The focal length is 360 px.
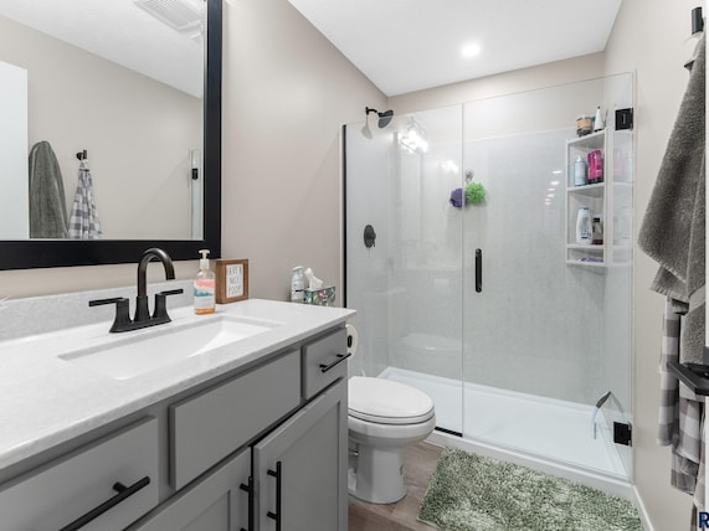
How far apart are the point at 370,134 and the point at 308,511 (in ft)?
7.58

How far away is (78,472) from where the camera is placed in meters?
0.51

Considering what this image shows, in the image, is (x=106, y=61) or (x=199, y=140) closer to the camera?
(x=106, y=61)

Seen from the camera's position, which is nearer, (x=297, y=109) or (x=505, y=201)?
(x=297, y=109)

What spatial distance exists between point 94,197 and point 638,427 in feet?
7.76

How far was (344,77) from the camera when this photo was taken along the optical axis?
7.96 ft

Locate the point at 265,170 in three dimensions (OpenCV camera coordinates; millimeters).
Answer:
(-435, -463, 1754)

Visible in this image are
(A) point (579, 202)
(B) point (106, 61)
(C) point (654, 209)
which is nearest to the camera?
(C) point (654, 209)

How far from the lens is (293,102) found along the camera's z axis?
195cm

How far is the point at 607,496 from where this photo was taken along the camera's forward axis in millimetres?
1668

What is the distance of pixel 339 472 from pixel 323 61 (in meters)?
2.18

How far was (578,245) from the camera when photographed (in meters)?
2.27

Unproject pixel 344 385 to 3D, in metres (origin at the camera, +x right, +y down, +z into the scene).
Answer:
(-0.03, 0.41, 1.24)

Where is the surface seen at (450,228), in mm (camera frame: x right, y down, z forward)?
(715, -275, 2690)

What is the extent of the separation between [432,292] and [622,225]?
1.28 m

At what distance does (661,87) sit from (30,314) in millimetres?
2138

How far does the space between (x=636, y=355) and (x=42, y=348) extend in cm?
222

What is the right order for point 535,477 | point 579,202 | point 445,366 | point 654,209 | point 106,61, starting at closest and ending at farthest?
1. point 654,209
2. point 106,61
3. point 535,477
4. point 579,202
5. point 445,366

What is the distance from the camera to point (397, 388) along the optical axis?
1815 millimetres

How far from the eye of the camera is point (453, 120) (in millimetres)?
2623

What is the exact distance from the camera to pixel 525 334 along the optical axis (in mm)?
2570

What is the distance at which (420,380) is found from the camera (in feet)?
9.30

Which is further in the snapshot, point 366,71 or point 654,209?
point 366,71
